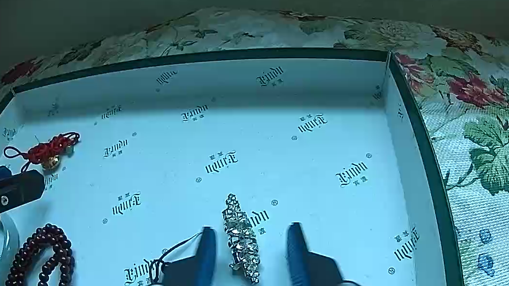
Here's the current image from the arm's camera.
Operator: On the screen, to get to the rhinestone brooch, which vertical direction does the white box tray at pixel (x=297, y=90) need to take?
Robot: down
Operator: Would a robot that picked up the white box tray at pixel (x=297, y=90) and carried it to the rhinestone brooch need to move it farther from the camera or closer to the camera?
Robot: closer
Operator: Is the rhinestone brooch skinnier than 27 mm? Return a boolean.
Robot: true
